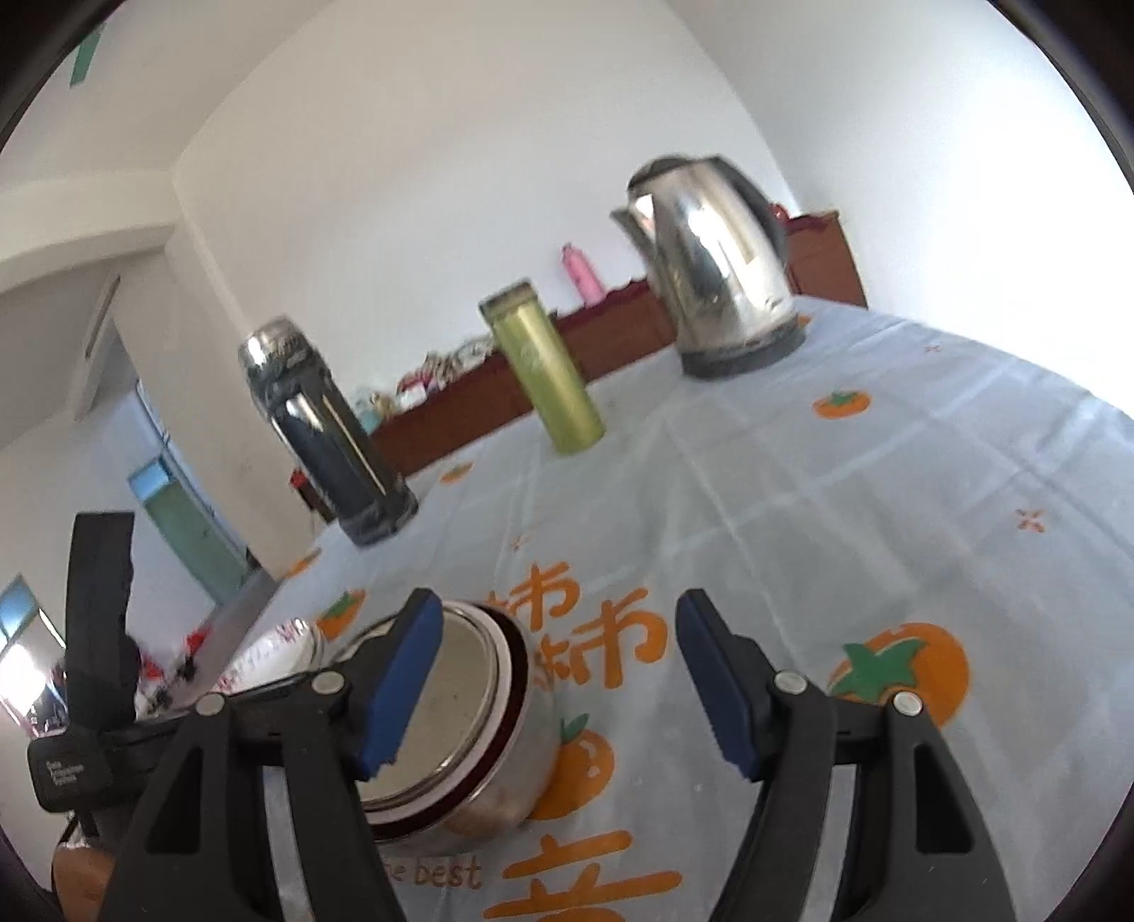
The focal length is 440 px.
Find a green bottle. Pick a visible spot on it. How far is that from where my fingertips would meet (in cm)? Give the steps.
Where the fingertips would meet: at (557, 605), depth ≈ 12.9 cm
Green bottle: at (521, 328), depth ≈ 41.3 cm
Forward = object depth - fingertip depth = 41.3 - 12.9 = 28.4 cm
Right of the fingertips ≈ -3.3 cm
Down from the fingertips ≈ -19.4 cm
Straight-line distance = √(forward² + right² + down²) = √(28.4² + (-3.3)² + (-19.4)²) = 34.6 cm
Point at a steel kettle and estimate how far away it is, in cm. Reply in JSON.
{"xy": [710, 241], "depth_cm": 37.6}
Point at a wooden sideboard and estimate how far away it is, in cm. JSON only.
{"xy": [628, 328], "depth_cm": 199.8}
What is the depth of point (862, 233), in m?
1.494
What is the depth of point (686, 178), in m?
0.350
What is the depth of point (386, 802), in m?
0.111
